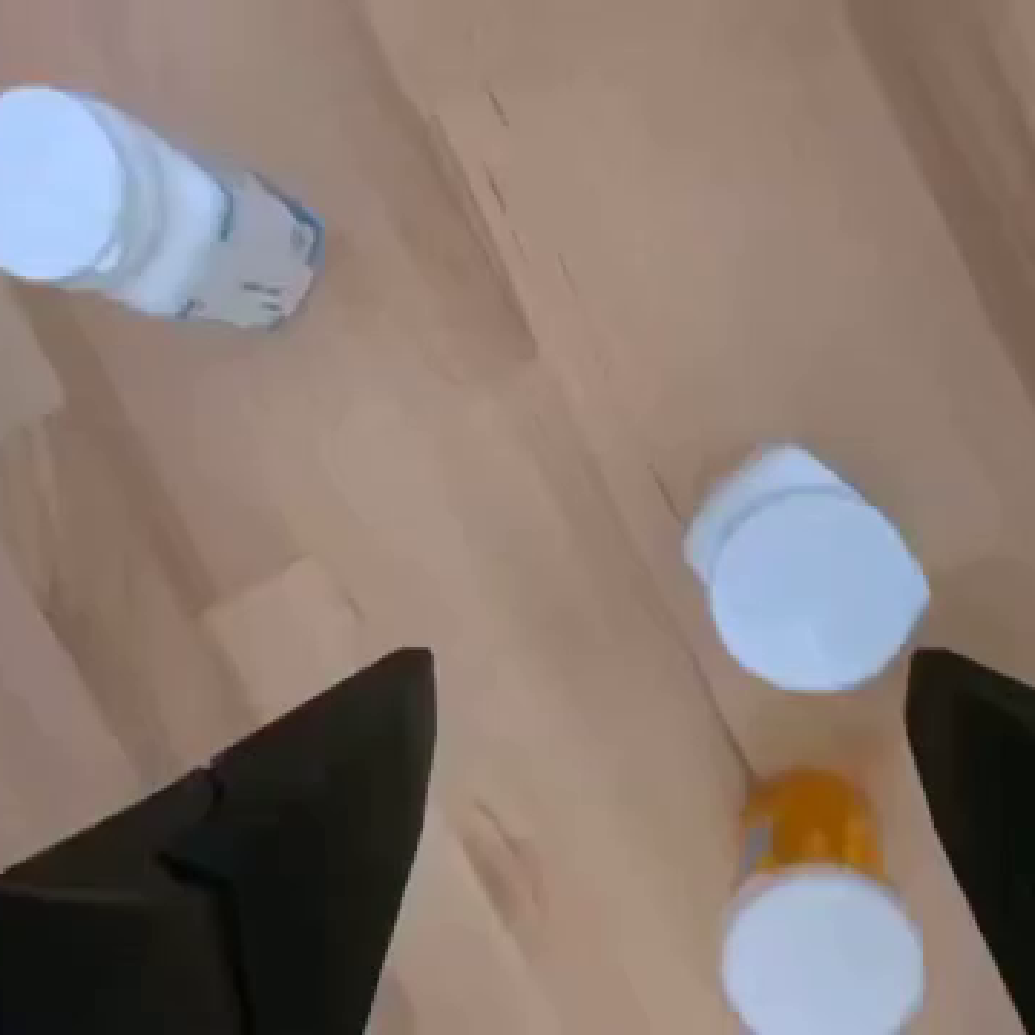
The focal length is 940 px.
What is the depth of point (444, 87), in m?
0.257
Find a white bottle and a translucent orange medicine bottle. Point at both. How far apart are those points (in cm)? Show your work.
White bottle: pixel (99, 214), depth ≈ 19.0 cm
Translucent orange medicine bottle: pixel (820, 938), depth ≈ 20.7 cm
Offset in the image plane ≈ 21.8 cm
Depth offset = 20.7 - 19.0 = 1.7 cm
Straight-line distance = √(offset in the image plane² + depth offset²) = √(21.8² + 1.7²) = 21.9 cm
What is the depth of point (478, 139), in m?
0.258
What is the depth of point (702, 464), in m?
0.262
